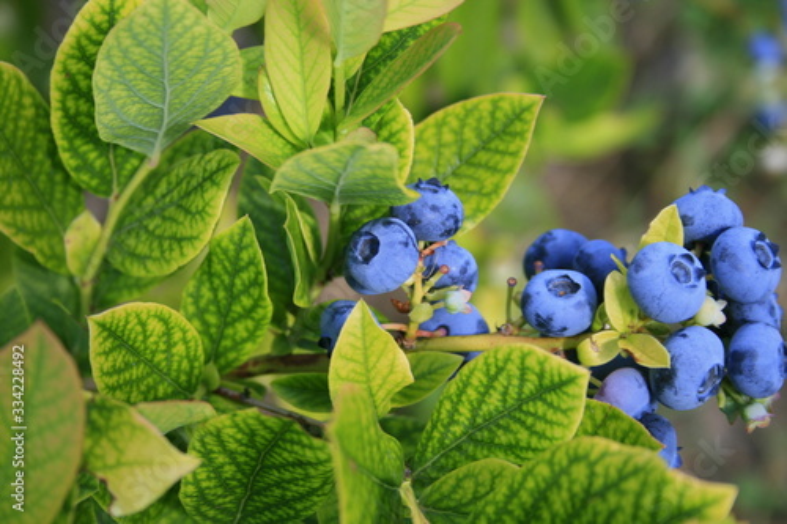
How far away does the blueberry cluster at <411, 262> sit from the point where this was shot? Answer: Roughly 0.219 metres from the viewpoint.
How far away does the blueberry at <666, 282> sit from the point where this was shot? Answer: Roughly 0.211 metres from the viewpoint.
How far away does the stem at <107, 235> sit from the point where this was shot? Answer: Roughly 0.248 metres from the viewpoint.
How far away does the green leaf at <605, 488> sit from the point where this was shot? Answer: Roughly 0.184 metres from the viewpoint.
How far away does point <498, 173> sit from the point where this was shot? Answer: Roughly 0.239 metres from the viewpoint.
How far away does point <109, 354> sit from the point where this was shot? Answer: Roughly 0.210 metres from the viewpoint.
